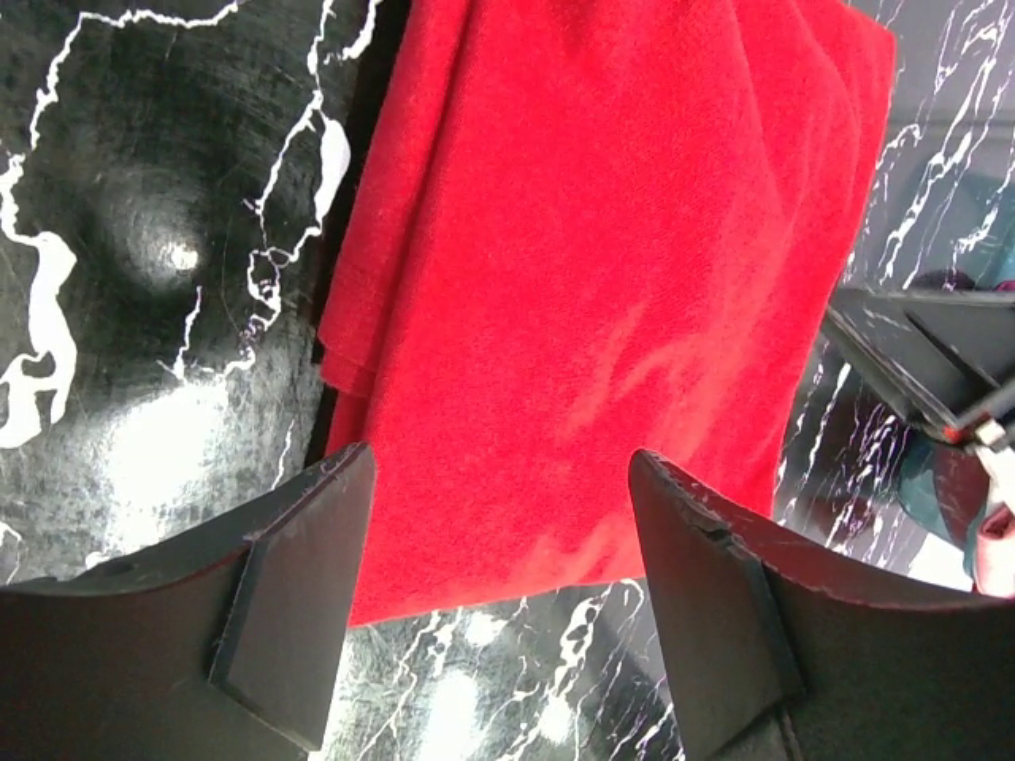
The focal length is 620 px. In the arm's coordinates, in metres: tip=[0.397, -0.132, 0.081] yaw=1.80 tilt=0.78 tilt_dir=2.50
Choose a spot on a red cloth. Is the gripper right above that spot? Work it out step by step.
Red cloth: at (608, 213)
Where the gripper would land: (413, 405)
Gap right in the picture ≈ 0.069 m
Gap up in the picture ≈ 0.052 m
Picture right, in the arm's axes = (cos(yaw), sin(yaw)) = (cos(1.80), sin(1.80)) = (-0.227, 0.974)
Picture up, in the arm's axes = (-sin(yaw), cos(yaw)) = (-0.974, -0.227)
Move = gap right · picture right + gap up · picture up = 0.069 · (-0.227, 0.974) + 0.052 · (-0.974, -0.227) = (-0.066, 0.055) m
Target = tip + move = (0.397, -0.132) + (-0.066, 0.055) = (0.331, -0.077) m
Distance to move = √((-0.066)² + 0.055²) = 0.086 m
Lined up (within 0.02 m)? 0.086 ≥ 0.02, so no
